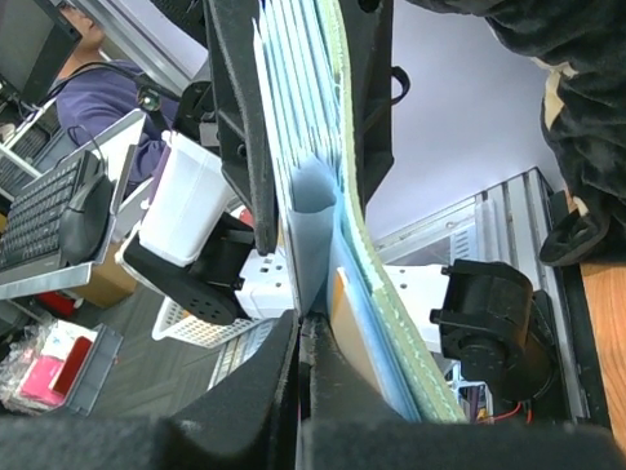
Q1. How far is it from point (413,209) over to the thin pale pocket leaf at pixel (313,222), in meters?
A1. 0.713 m.

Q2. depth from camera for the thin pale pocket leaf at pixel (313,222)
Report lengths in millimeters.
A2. 113 mm.

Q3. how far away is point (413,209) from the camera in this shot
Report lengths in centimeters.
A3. 81.0 cm.

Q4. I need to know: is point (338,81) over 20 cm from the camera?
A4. No.

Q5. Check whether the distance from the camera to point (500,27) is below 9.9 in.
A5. No.

